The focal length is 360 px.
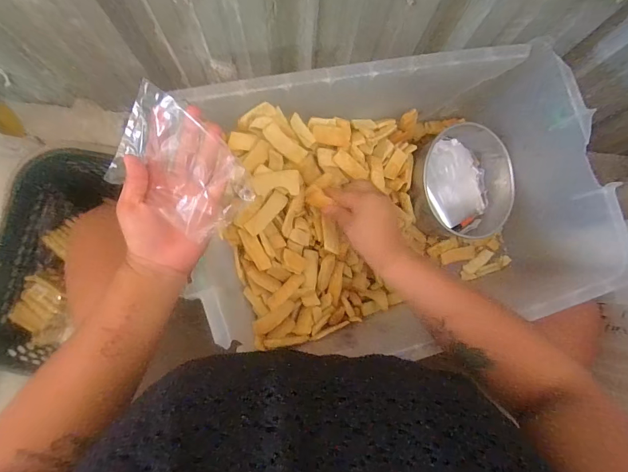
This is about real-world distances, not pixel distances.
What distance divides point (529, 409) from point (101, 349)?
33.7cm

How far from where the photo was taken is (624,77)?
21.17 inches

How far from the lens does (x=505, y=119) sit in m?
0.51

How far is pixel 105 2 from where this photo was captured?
483mm

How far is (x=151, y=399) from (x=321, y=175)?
1.002 feet

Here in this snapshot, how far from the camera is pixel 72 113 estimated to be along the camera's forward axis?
78.4cm

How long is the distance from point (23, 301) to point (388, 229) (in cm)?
65.4

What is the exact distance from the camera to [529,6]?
41.2 centimetres

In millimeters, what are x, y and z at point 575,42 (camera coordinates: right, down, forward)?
(356, -262, 472)

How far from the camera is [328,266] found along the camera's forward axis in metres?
0.47

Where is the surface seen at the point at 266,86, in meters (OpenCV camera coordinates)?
(-0.050, -0.163, 0.403)

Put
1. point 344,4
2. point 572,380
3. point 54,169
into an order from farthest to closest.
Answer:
point 54,169 > point 344,4 > point 572,380

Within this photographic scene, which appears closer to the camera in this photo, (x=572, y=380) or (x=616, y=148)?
(x=572, y=380)

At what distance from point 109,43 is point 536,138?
62.8 cm

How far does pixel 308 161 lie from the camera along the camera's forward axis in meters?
0.46

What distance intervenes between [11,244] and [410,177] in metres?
0.68

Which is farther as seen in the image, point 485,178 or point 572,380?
point 485,178

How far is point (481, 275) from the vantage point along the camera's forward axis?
0.57m

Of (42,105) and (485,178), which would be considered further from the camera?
(42,105)

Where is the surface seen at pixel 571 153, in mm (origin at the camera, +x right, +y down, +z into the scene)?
(324, -103, 436)

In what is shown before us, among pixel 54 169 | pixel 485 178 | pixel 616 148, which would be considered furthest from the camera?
pixel 616 148

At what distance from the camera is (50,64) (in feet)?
2.10

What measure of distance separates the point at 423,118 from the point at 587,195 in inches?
9.68
